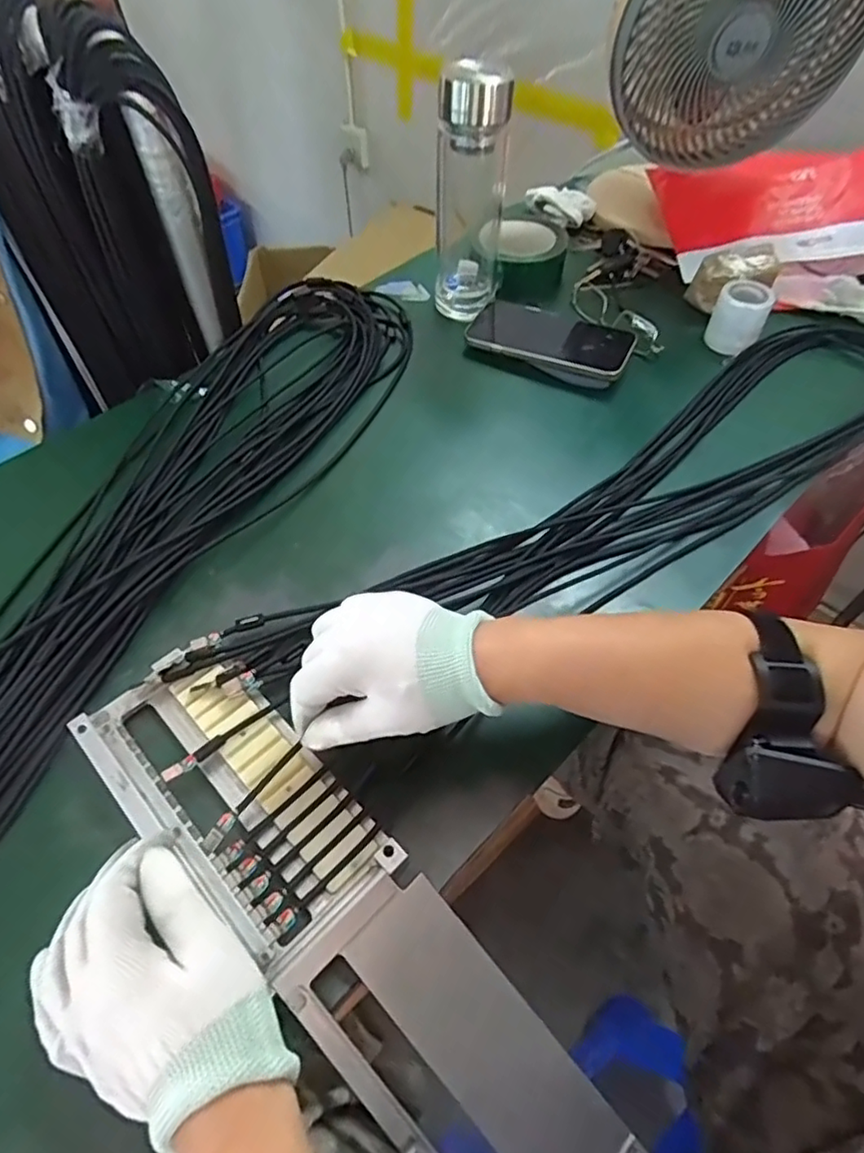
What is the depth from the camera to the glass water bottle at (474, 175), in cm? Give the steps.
Opposite edges: (479, 60), (462, 323)
Actual size across the view ≈ 25.5 cm
Size in pixels = √((479 - 462)² + (323 - 60)²) = 264 px
Focal length ≈ 610 px
Depth = focal length × actual size / size in pixels = 610 × 25.5 / 264 = 58.9 cm
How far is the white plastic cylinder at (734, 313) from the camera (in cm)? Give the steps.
Opposite edges: (755, 280), (722, 356)
Actual size across the view ≈ 8.4 cm
Size in pixels = √((755 - 722)² + (356 - 280)²) = 83 px
Depth = focal length × actual size / size in pixels = 610 × 8.4 / 83 = 61.7 cm
